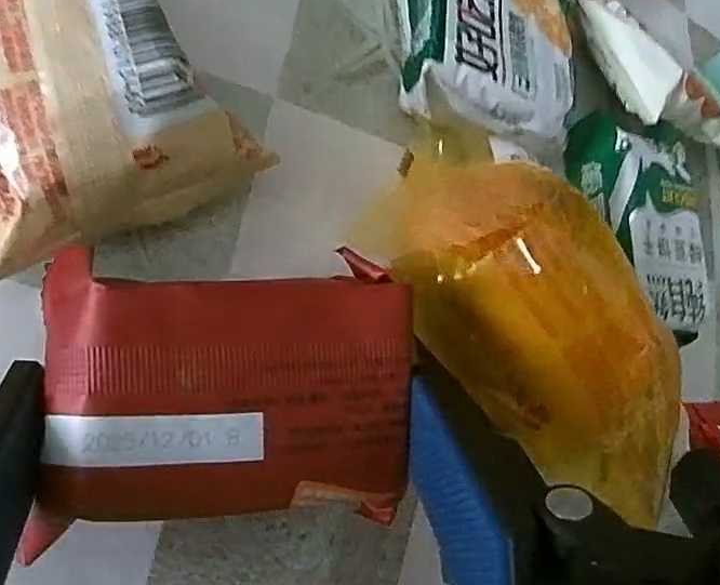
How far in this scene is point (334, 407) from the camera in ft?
0.365

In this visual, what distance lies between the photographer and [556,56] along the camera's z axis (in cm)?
18.6

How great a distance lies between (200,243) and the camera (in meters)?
0.153

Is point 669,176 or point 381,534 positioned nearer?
point 381,534

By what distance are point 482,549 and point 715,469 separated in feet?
0.335

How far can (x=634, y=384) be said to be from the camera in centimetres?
12.3

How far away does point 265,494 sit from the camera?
10.6cm

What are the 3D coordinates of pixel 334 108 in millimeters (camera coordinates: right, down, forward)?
(-6, -50, 177)

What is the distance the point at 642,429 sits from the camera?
0.126 meters

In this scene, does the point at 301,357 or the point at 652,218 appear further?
the point at 652,218

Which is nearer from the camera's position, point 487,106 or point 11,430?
point 11,430

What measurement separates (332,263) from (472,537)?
95mm

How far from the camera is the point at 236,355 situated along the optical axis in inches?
4.15

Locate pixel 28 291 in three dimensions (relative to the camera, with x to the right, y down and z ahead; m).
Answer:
(-0.073, 0.001, 0.135)

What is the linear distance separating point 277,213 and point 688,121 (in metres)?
0.151

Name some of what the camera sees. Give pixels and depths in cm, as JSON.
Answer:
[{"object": "dark red snack packet", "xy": [224, 389], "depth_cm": 10.4}, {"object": "tan wrapped cake", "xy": [83, 65], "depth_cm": 11.2}]

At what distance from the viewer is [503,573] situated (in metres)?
0.074

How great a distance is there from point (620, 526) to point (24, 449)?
0.278 ft
